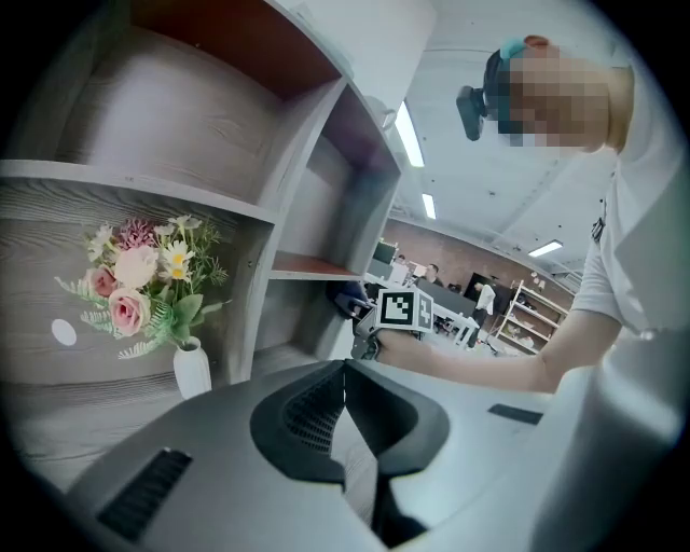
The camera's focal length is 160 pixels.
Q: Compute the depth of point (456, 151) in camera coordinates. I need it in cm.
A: Maybe 162.5 centimetres.
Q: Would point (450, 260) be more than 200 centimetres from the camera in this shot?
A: Yep
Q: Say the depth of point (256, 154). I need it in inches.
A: I'd estimate 8.1 inches.
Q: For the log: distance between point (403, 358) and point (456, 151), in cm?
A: About 275.3 centimetres.
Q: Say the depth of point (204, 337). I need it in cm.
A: Close to 24.5 centimetres.
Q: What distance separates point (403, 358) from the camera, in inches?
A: 8.8 inches or so.
